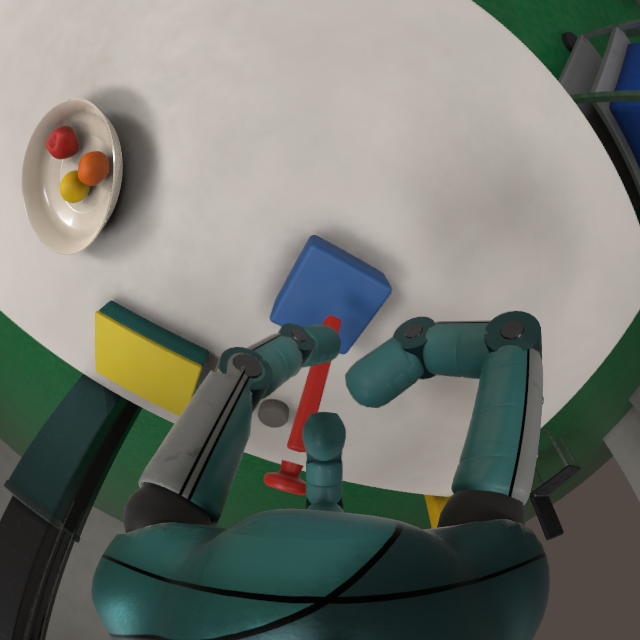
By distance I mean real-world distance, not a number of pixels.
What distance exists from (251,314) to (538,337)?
1.078 feet

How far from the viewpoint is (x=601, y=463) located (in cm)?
272.7

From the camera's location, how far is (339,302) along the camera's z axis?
289mm

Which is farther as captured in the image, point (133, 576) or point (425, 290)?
point (425, 290)

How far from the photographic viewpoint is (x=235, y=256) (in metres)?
0.314

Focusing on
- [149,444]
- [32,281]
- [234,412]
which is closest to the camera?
[234,412]

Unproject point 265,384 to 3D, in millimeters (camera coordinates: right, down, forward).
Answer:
(-17, 20, 83)

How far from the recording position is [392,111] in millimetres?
231

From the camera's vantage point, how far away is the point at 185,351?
0.352m

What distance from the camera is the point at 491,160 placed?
24.9 centimetres

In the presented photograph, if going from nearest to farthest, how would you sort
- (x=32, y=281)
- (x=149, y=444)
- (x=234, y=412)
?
(x=234, y=412) < (x=32, y=281) < (x=149, y=444)

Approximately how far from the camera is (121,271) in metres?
0.319

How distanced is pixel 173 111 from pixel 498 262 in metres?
0.440

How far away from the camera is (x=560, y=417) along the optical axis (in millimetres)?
1726

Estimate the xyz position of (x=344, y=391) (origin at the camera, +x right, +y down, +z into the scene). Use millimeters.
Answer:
(38, 110, 420)

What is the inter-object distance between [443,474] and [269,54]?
2.781 feet

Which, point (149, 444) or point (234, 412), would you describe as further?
point (149, 444)

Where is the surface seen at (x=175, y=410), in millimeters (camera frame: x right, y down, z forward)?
(-232, 145, 392)

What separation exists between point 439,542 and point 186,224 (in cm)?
34.8

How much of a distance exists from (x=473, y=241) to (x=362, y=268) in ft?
0.507

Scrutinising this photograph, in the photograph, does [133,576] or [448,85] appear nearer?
[133,576]

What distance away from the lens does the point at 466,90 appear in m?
0.208

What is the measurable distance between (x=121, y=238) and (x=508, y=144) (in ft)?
1.653
